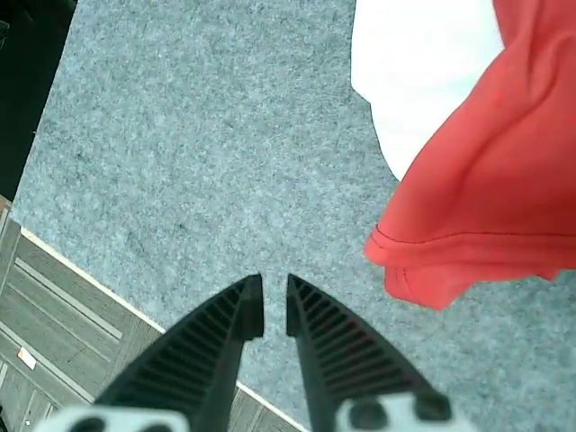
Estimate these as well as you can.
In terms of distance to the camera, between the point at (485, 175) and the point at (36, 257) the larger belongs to the point at (36, 257).
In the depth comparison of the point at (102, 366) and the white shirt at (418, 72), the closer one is the white shirt at (418, 72).
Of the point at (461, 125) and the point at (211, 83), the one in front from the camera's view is the point at (461, 125).
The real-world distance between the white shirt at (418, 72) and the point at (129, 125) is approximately 21.6 cm.
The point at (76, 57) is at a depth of 32.1 cm.
